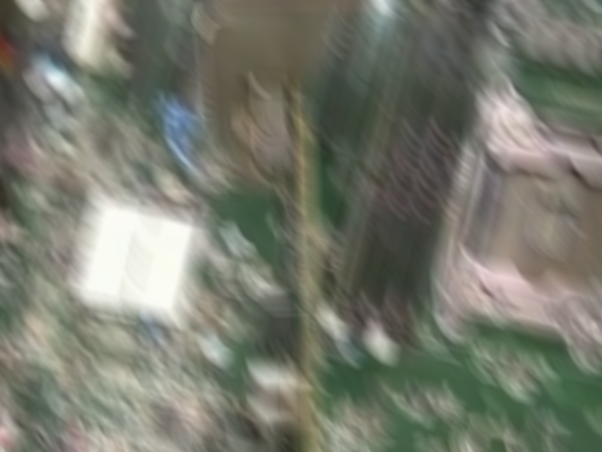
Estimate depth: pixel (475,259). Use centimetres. approximately 32.3 centimetres
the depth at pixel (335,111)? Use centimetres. approximately 32.6 centimetres
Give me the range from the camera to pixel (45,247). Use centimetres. approximately 31.6 centimetres
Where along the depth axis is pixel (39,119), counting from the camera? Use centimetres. approximately 31.9 centimetres
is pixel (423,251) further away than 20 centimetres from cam yep
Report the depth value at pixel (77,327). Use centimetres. approximately 31.4 centimetres
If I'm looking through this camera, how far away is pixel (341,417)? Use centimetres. approximately 31.9 centimetres
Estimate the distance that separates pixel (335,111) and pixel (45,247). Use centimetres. approximately 13.0 centimetres
